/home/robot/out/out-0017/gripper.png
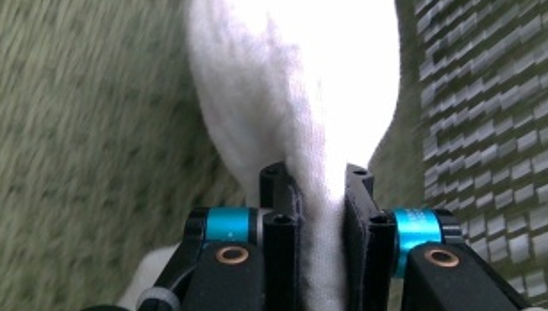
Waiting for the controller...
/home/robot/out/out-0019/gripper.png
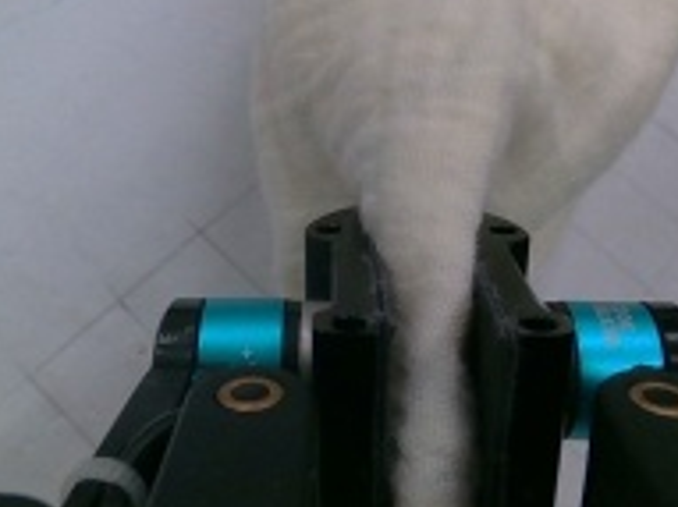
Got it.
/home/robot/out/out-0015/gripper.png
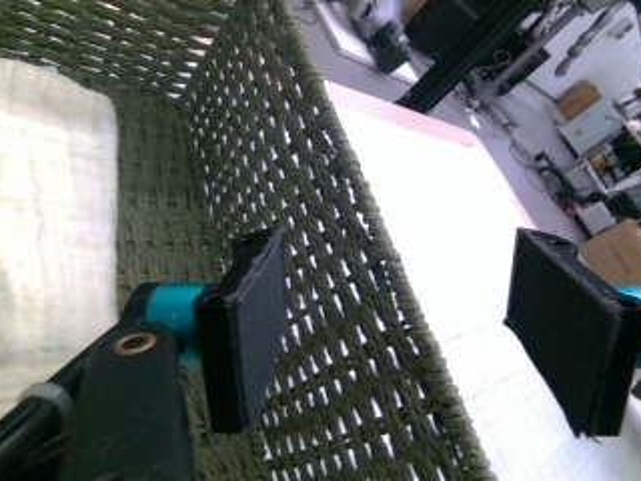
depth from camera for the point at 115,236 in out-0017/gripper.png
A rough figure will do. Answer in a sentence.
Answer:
It's roughly 145 mm from the lens.
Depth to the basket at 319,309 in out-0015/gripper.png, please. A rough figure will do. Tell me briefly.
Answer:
Close to 180 mm.
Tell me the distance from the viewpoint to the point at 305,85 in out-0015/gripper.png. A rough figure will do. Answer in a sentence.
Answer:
The depth is 203 mm.
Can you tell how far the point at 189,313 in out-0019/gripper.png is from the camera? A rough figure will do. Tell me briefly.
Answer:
About 85 mm from the camera.
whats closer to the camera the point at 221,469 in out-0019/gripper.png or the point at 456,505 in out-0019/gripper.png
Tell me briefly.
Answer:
The point at 221,469 in out-0019/gripper.png, I think.
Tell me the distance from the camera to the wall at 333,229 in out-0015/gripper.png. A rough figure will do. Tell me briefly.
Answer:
About 178 mm from the camera.
